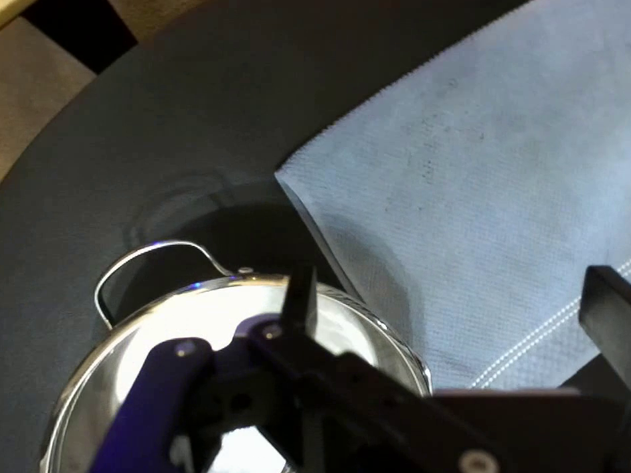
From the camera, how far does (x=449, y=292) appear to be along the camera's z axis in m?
0.451

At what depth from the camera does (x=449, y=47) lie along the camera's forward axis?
432 millimetres

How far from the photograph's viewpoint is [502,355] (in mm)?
462

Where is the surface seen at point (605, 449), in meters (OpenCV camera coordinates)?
(0.049, 0.036, 0.079)

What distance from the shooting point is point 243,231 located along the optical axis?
1.390ft

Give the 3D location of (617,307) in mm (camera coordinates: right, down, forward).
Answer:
(85, 20, 132)

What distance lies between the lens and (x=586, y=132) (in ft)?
1.490

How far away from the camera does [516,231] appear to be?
0.454 metres

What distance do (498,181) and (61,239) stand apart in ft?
1.241

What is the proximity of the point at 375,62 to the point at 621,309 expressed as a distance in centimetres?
34.4

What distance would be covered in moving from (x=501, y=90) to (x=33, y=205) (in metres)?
0.407

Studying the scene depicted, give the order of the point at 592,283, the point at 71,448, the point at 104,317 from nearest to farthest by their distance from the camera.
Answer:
the point at 592,283 < the point at 71,448 < the point at 104,317

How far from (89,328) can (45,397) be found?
0.066 m

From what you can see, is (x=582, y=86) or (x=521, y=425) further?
(x=582, y=86)

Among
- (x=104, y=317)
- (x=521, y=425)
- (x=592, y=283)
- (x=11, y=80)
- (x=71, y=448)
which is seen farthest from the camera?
(x=11, y=80)

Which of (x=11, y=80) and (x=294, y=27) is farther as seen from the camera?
(x=11, y=80)

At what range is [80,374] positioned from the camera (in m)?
0.307

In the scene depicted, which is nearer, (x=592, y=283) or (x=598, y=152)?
(x=592, y=283)

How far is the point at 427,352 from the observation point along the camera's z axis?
45.3cm

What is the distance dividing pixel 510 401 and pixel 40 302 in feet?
1.344

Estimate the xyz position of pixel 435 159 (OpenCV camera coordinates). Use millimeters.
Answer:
(110, -70, 438)

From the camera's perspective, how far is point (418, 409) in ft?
0.270

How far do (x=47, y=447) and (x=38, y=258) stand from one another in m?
0.159
